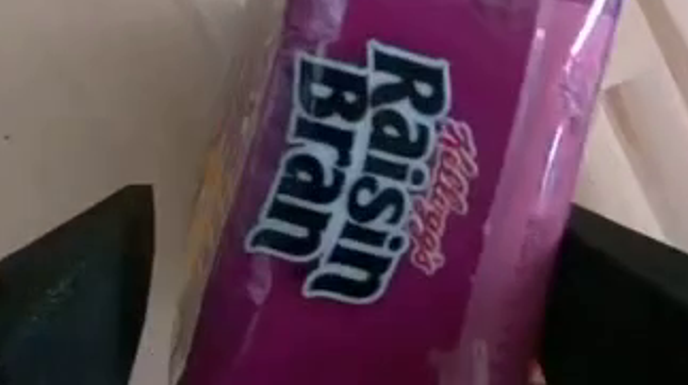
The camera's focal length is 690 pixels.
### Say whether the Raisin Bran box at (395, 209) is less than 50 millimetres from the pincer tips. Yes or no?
Yes

